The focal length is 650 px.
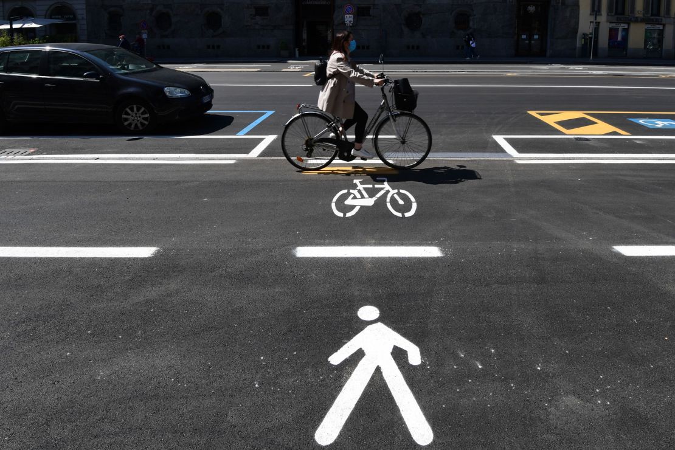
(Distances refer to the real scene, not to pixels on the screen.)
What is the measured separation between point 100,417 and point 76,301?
1618 mm

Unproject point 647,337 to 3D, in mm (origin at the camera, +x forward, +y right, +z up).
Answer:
(4152, 1976, -714)

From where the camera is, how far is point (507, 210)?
22.9 ft

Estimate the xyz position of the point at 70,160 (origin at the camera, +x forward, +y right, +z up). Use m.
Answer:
(9.66, -3.96, 0.96)

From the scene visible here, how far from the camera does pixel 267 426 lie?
3264 mm

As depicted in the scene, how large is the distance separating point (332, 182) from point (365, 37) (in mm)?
34584

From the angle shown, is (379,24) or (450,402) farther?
(379,24)

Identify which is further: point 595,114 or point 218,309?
point 595,114

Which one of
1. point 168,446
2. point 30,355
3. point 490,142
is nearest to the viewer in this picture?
point 168,446

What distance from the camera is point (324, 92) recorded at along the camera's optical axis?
832 cm

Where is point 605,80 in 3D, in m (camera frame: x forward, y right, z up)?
(21.50, 8.85, 4.76)

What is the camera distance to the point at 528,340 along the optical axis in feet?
13.5

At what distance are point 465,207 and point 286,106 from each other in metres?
8.59

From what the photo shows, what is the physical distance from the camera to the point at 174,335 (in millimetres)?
4219

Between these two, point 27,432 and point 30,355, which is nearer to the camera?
point 27,432

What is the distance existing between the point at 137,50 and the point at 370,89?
23065 mm

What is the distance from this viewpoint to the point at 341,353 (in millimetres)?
3977

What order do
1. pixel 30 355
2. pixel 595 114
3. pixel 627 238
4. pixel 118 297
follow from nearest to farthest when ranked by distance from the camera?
pixel 30 355, pixel 118 297, pixel 627 238, pixel 595 114

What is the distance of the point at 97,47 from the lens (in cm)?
1238

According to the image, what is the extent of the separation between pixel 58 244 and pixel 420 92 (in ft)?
43.7

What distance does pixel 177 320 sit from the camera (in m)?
4.43

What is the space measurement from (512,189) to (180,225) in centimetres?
395

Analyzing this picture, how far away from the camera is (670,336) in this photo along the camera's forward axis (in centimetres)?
416
